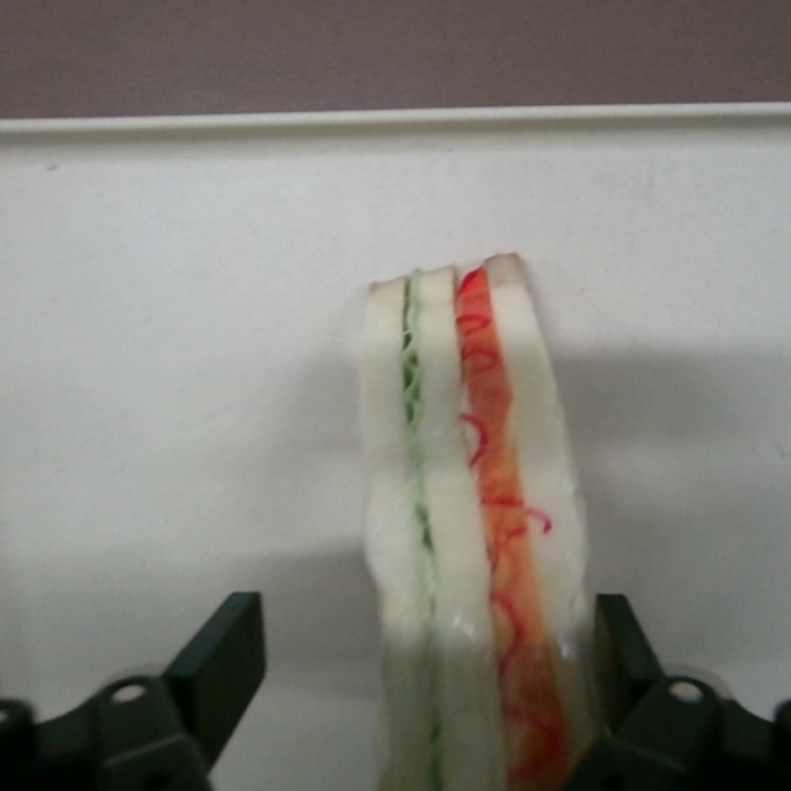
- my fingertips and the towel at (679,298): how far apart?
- I can't see the towel here.
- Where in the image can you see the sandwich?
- (472,544)
